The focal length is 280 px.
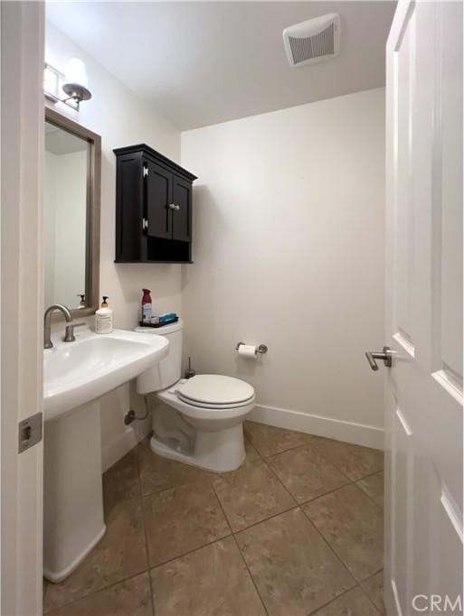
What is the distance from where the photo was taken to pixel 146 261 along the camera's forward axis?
1.58 metres

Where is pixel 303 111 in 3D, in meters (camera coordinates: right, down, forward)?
(0.47, -1.30, 1.83)

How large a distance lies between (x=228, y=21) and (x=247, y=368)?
6.35 feet

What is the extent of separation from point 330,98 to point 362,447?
2245 millimetres

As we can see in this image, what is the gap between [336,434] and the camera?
1.88 meters

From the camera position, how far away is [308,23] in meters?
1.22

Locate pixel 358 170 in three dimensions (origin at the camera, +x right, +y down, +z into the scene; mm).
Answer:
(793, -864, 1737)

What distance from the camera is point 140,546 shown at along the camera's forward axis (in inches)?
45.1

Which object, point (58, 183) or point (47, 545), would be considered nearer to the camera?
point (47, 545)

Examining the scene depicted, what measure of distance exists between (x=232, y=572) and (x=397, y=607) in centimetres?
56

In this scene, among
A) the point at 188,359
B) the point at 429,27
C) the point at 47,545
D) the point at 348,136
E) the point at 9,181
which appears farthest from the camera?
the point at 188,359

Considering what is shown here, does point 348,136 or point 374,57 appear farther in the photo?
point 348,136

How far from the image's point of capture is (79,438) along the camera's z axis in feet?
3.55

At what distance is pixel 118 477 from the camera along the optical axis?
1532 millimetres

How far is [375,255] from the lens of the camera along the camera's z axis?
5.68 ft

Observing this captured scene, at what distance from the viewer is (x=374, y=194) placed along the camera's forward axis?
1.71 meters

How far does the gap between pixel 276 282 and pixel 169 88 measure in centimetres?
137

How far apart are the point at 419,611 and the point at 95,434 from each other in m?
1.13

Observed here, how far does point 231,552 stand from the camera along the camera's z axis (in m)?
1.12

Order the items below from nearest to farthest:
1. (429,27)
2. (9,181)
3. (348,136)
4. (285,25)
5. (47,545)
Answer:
(9,181), (429,27), (47,545), (285,25), (348,136)

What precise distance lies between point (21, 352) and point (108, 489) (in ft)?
4.47

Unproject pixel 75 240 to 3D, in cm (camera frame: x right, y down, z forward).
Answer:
(-78, -34, 138)

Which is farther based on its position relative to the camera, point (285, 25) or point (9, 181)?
point (285, 25)
